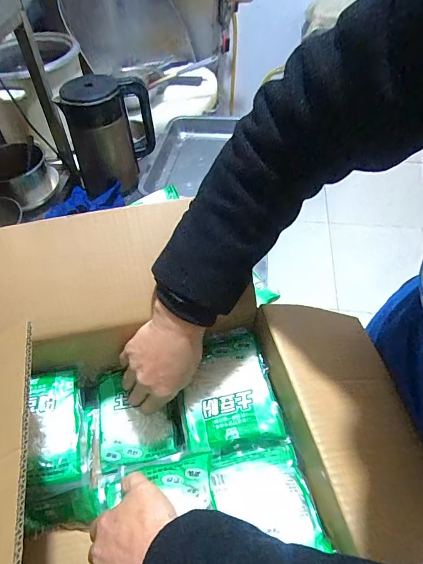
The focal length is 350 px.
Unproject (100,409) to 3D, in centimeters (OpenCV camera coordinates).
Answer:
(-16.6, 19.5, 48.8)

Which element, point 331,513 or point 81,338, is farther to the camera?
point 81,338

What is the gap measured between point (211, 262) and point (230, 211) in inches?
2.14

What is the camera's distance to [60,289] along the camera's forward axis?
43.6cm

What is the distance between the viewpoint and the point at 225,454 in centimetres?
39.4

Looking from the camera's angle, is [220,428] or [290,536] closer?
[290,536]

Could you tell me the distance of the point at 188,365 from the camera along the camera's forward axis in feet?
1.304

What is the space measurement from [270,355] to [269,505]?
0.591ft

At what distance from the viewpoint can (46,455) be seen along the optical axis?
389mm

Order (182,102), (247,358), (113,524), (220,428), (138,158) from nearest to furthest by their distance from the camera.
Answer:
(113,524) < (220,428) < (247,358) < (138,158) < (182,102)

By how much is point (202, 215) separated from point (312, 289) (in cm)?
138.4

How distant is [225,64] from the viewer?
1724 mm

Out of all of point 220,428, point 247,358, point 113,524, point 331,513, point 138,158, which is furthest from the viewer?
point 138,158

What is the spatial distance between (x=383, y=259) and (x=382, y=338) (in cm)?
135.0

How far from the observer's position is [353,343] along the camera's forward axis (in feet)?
1.549

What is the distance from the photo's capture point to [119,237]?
0.458 meters

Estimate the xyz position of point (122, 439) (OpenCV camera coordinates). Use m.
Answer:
(-0.127, 0.228, 0.462)

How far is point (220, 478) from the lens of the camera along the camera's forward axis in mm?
371

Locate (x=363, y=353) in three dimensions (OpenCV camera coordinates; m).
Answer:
(0.192, 0.099, 0.466)

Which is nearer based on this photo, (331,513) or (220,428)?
(331,513)

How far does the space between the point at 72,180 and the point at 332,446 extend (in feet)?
2.834

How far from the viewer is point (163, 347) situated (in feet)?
1.296

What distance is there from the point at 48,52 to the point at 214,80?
501mm
